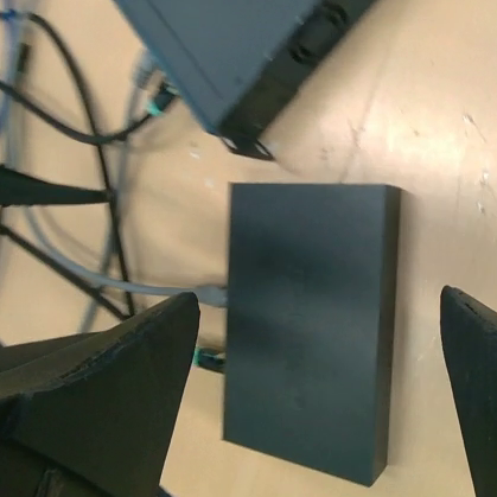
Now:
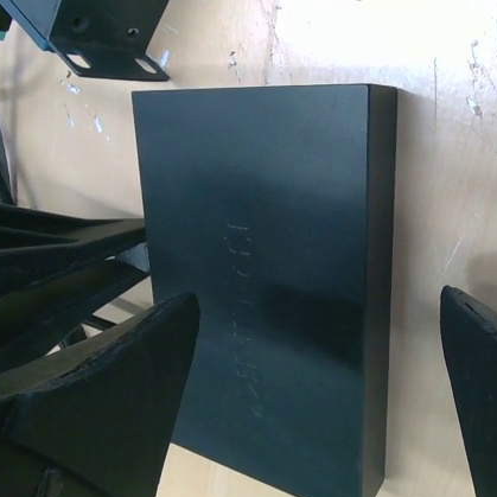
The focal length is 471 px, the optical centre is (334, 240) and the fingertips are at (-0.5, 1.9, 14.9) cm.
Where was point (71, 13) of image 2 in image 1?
[235, 115]
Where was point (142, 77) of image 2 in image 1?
[257, 156]
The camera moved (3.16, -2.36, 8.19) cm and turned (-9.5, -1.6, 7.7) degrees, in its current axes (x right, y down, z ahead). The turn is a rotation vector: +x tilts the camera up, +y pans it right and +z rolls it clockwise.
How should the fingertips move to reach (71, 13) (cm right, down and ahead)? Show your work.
In image 1: (235, 115)
Lens distortion: small
Corrected for the turn = (235, 115) rotated by (9.5, 1.6, -7.7) degrees = (221, 43)
Parallax in x = 221 - 71 = 150 px
Pixels from centre = 221 - 334 = -113 px
Depth = (focal length * move right - pixels from centre * move ahead) / parallax = (471 * 3.16 - (-113) * 8.19) / 150 = (1488.36 - (-925.47)) / 150 = 2413.83 / 150 = 16.1 cm
Right of the camera: about -9.1 cm
Down from the camera: about -7.9 cm
From the fingertips = (right, down, depth) - fingertips = (-9.1, -7.9, 16.1) - (-0.5, 1.9, 14.9) = (-8.6, -9.8, 1.2) cm
Would closing now pinch that exact spot? no
